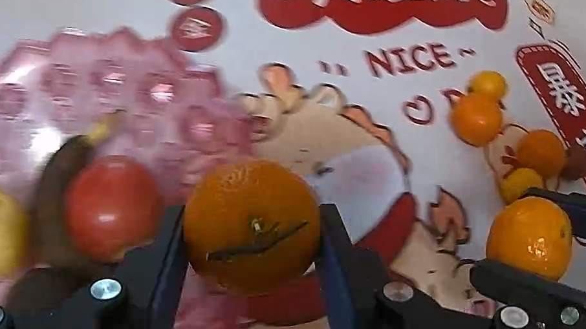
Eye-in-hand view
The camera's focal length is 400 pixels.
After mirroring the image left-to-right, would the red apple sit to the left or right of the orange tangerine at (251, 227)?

right

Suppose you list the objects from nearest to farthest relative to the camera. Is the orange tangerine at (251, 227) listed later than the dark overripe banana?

no

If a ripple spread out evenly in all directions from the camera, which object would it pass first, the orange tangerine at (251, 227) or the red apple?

the orange tangerine

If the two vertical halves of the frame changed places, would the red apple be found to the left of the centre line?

no

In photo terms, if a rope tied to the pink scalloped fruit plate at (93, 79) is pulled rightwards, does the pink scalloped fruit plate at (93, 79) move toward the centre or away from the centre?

toward the centre

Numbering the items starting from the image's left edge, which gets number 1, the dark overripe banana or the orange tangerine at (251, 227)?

the dark overripe banana

